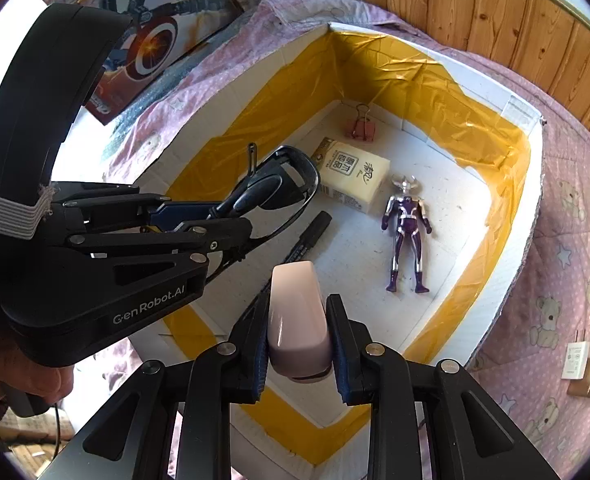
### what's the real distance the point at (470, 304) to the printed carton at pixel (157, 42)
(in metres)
About 0.685 metres.

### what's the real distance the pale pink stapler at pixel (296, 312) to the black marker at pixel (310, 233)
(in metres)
About 0.137 metres.

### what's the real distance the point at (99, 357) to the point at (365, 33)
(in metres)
About 0.496 metres.

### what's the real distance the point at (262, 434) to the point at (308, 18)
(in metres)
About 0.619 metres.

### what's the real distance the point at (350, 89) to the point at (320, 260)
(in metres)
About 0.206 metres.

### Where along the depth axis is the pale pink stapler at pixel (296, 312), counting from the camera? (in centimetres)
About 9.7 centimetres.

